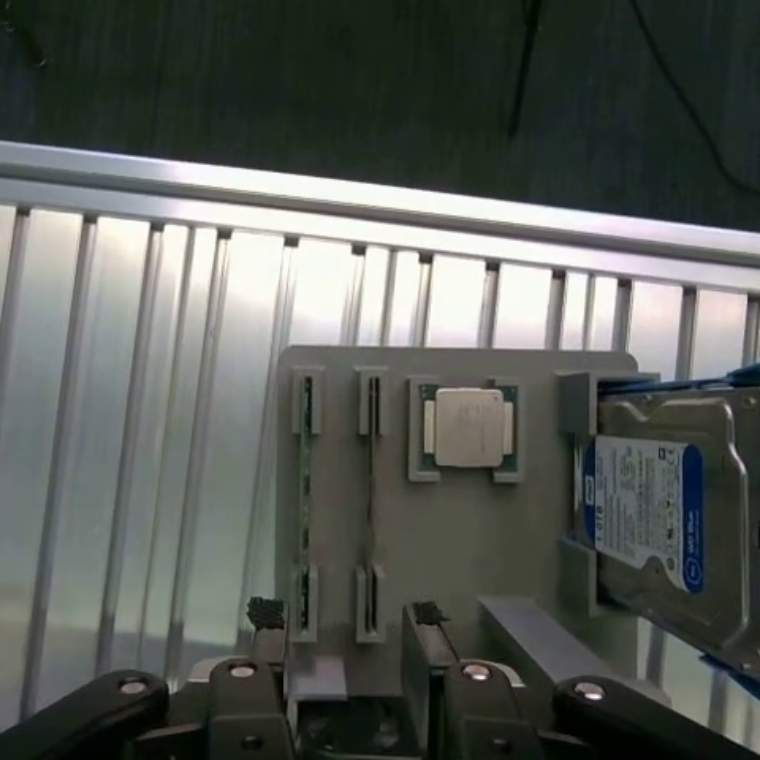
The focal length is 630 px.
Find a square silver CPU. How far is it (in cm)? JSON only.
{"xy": [467, 428], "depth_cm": 34.3}
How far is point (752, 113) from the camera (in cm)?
126.2
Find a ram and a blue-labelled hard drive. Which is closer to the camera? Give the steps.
Ram: pixel (304, 507), depth ≈ 34.0 cm
Blue-labelled hard drive: pixel (657, 523), depth ≈ 26.8 cm
Depths: 26.8 < 34.0
Closer to the camera: blue-labelled hard drive
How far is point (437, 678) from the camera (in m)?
0.11
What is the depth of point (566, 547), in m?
0.34
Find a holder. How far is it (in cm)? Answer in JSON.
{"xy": [444, 539], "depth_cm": 35.3}
